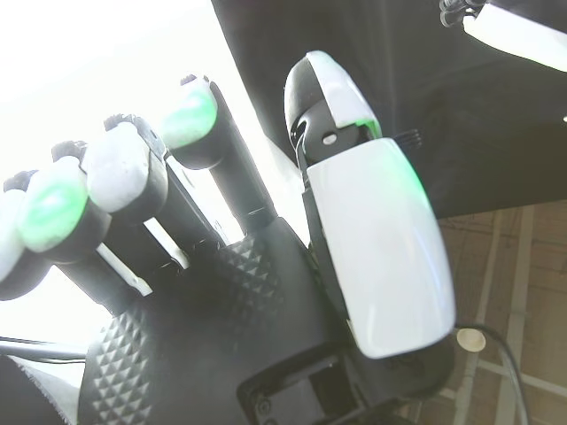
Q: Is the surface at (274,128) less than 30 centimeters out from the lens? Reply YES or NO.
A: NO
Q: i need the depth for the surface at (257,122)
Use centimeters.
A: 57.4 centimeters
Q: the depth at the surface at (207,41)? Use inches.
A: 18.1 inches
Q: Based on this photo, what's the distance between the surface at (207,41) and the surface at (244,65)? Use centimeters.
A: 8.3 centimeters
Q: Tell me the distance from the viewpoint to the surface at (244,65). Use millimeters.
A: 528 millimeters
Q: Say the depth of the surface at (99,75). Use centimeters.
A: 36.4 centimeters
